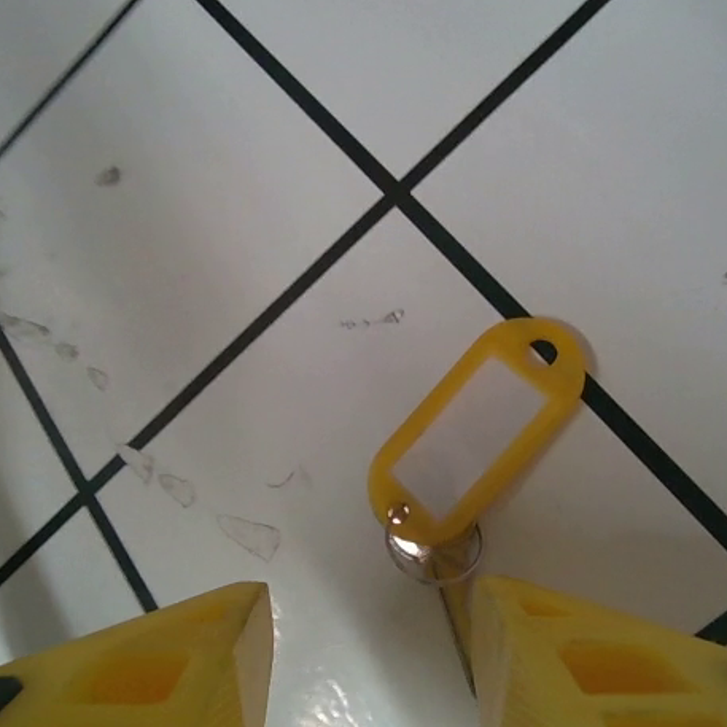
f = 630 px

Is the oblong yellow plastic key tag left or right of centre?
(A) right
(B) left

(A)

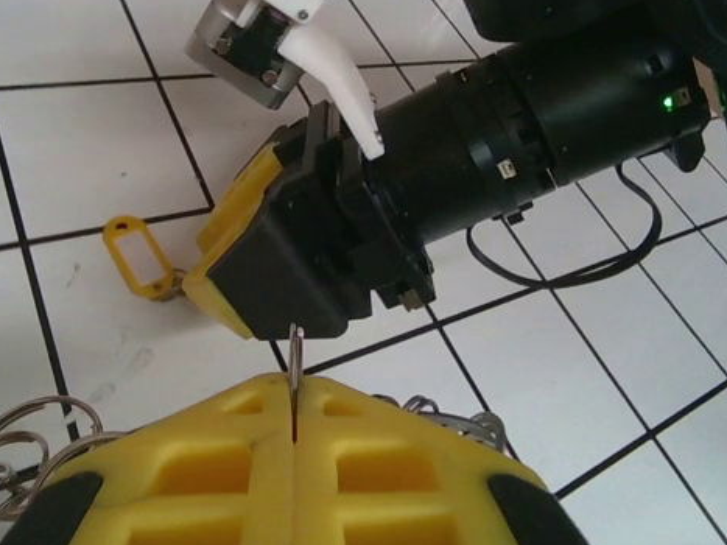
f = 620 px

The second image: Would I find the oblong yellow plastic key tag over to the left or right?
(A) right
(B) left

(B)

